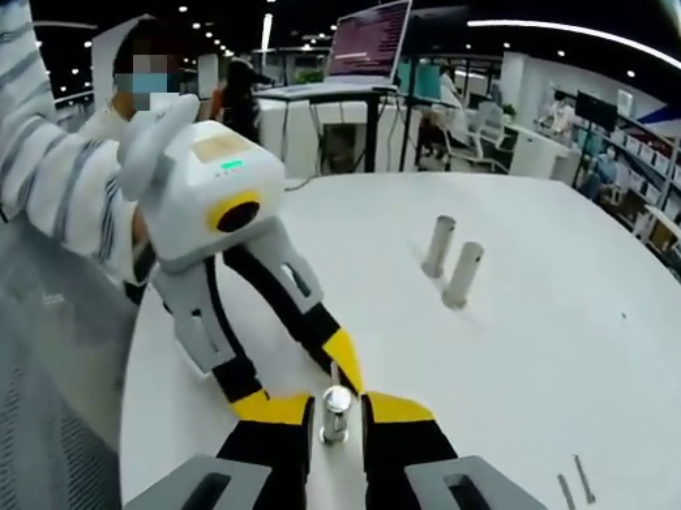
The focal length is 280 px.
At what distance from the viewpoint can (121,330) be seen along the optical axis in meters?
0.196

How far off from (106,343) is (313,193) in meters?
0.365

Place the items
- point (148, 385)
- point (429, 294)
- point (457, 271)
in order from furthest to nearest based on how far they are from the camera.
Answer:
point (429, 294), point (457, 271), point (148, 385)

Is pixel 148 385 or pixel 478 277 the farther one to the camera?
pixel 478 277

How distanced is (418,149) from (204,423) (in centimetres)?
223.4

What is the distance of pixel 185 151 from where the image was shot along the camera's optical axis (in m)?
0.096

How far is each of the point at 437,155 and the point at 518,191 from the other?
80.24 inches

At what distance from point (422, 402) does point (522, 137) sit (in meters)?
3.529

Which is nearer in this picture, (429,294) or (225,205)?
(225,205)

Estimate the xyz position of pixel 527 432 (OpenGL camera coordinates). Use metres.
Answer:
(0.144, -0.129, -0.140)

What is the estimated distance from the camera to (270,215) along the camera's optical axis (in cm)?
14.4

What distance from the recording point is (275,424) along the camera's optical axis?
78 mm

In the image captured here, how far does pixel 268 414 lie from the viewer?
0.277 feet

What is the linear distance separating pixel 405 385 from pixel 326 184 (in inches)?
14.86

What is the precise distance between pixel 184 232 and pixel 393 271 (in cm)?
22.2

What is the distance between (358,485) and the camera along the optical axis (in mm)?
121

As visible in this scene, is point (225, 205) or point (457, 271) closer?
point (225, 205)

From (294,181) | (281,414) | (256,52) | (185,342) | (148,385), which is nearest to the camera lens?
(281,414)

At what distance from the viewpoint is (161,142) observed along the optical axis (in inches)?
3.57

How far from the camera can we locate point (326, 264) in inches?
11.57

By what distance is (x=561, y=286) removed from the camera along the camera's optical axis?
0.922 ft

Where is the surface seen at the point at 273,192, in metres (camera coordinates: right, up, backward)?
(-0.031, 0.029, -0.123)

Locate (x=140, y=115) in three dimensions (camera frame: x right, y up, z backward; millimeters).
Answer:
(-85, 62, -85)
